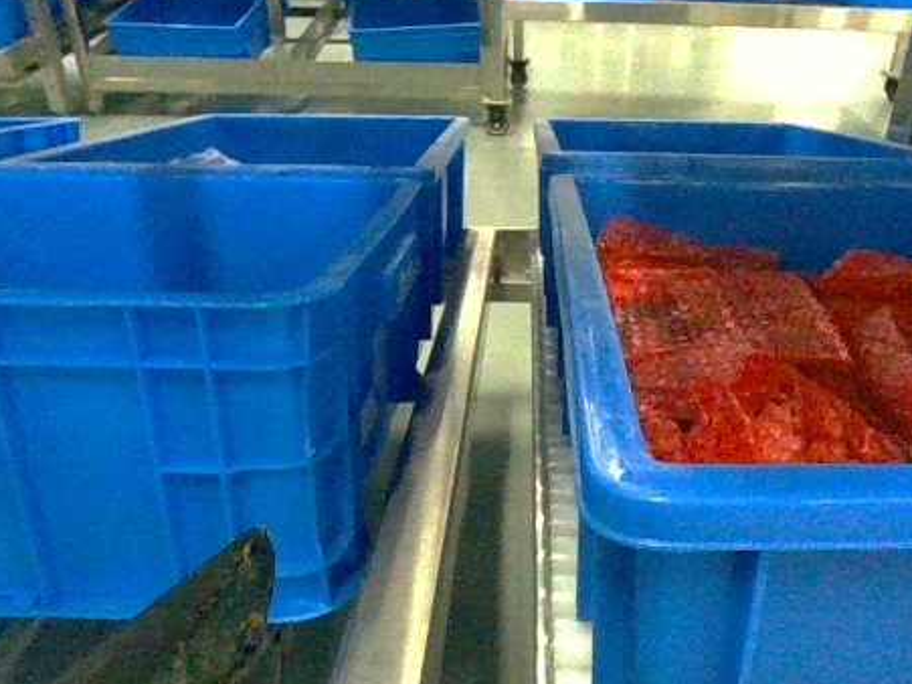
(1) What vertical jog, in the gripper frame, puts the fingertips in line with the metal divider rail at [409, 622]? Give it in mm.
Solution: You'd move 208 millimetres down.
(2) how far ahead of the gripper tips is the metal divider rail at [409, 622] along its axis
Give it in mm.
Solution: Roughly 183 millimetres ahead of the tips.
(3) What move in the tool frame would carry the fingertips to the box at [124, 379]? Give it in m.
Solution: Shift 0.174 metres to the left, 0.096 metres down and 0.206 metres forward.
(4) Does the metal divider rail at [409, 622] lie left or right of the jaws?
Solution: Pretty sure it's left.
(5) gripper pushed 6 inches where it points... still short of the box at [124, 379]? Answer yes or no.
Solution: Yes
